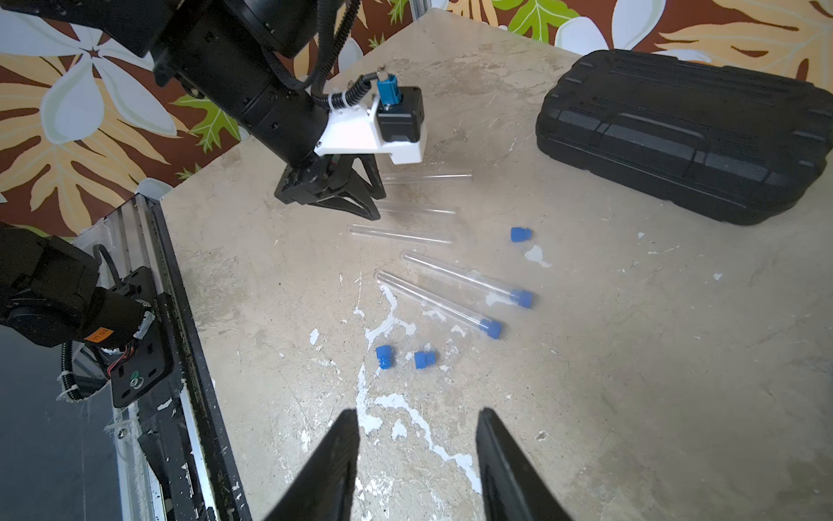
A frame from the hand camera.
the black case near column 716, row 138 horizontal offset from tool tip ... 0.283 m right.
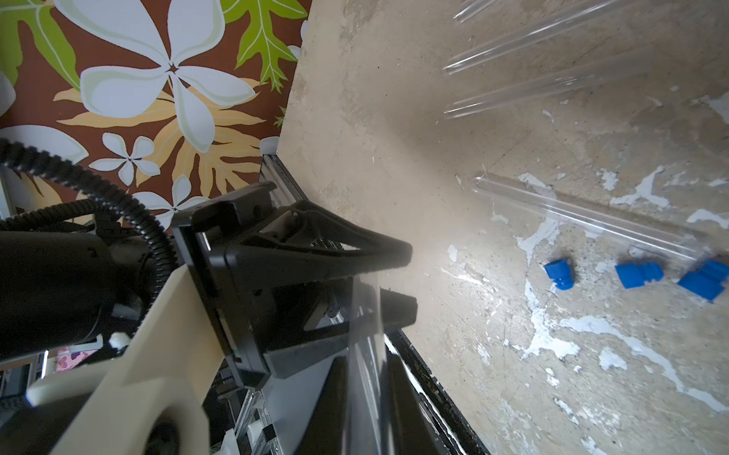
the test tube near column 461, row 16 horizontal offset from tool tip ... 0.098 m right.
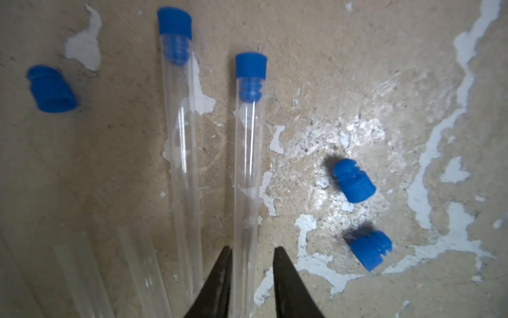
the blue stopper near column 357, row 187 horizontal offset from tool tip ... 0.055 m right.
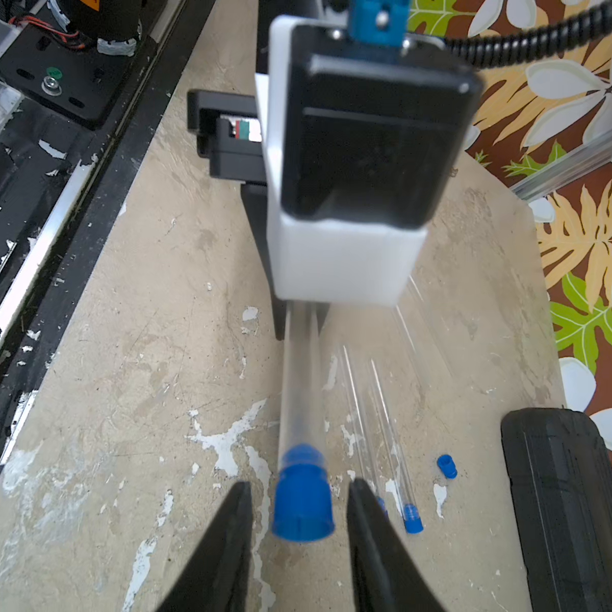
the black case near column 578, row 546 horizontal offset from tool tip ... 0.296 m right.
